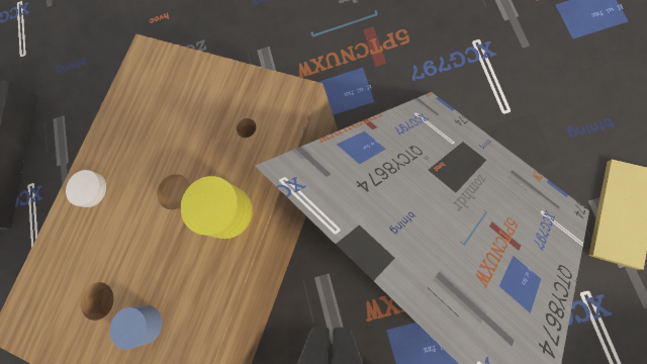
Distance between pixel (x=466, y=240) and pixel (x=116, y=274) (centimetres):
19 cm
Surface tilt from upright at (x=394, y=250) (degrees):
43°
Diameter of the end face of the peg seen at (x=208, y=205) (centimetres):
3 cm
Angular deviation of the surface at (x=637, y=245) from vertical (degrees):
90°
